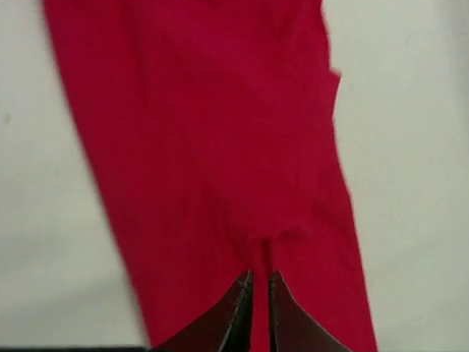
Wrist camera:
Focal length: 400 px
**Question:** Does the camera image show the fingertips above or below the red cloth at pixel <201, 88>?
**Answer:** below

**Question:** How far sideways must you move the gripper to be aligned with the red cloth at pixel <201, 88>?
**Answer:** left by 5.0 cm

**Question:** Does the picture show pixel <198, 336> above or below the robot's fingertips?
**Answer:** below

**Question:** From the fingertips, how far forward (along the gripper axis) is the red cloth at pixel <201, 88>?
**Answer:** 20.7 cm

